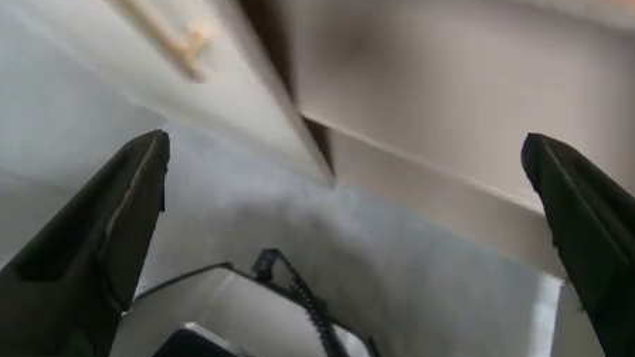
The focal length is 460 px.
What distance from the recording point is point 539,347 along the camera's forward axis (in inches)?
30.75

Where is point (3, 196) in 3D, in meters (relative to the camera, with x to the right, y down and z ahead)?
(-0.505, 0.028, 0.741)

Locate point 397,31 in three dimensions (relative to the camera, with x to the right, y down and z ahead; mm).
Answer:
(89, -162, 503)

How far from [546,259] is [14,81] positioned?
2.674ft

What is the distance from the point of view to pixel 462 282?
2.717 ft

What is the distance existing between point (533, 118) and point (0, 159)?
29.34 inches

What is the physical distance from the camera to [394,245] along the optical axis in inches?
34.08

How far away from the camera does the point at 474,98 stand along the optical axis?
0.473 metres

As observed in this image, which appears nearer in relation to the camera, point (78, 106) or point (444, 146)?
point (444, 146)

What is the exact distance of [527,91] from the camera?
0.466 metres

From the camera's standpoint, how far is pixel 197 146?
0.987 m

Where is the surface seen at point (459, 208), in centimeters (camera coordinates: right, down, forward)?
(21.9, 4.6, 71.4)

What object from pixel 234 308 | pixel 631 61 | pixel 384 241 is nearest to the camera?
pixel 631 61

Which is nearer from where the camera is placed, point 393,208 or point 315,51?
point 315,51

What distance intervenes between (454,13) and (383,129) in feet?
0.496

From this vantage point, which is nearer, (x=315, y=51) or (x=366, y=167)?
(x=315, y=51)

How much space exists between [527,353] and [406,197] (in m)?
0.339

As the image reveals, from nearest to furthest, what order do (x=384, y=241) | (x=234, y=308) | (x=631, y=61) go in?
(x=631, y=61)
(x=234, y=308)
(x=384, y=241)

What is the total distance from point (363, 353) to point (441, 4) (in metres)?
0.433

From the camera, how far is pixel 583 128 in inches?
17.72

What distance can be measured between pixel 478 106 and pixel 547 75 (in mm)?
77

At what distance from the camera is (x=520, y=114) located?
462mm

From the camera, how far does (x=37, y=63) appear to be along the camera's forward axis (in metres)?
0.685
